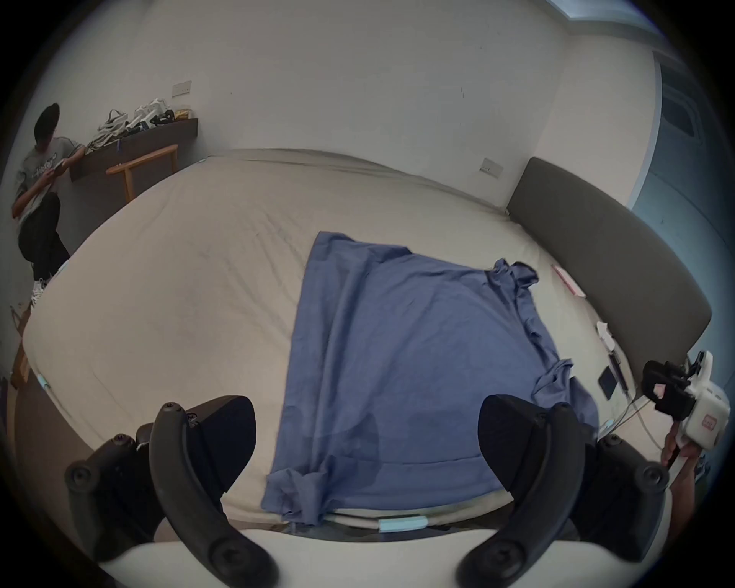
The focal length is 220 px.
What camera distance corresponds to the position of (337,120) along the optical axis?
0.979 metres

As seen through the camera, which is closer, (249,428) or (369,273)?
(249,428)

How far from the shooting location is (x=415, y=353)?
0.299 meters

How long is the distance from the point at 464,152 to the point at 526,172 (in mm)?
486

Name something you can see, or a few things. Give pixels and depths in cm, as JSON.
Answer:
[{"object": "blue shirt", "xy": [405, 358], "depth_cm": 29.0}, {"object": "bed", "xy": [191, 301], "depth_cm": 25.9}]

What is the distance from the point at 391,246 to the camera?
46.6cm

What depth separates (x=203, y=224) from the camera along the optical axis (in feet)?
1.298

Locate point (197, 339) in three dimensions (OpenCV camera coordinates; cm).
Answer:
(-22.4, 5.9, 22.5)

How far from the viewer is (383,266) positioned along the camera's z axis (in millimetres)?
433

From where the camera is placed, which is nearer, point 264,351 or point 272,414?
point 272,414

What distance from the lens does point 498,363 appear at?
12.58 inches

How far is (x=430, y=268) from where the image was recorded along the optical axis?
47.0 centimetres

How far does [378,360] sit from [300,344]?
0.103 metres

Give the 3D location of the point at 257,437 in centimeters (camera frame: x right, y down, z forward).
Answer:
(-11.3, 14.7, 17.4)

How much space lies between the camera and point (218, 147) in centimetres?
97.9

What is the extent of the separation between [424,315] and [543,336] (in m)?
0.298

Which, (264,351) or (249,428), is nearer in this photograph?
(249,428)

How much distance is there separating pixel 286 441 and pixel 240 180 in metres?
0.811
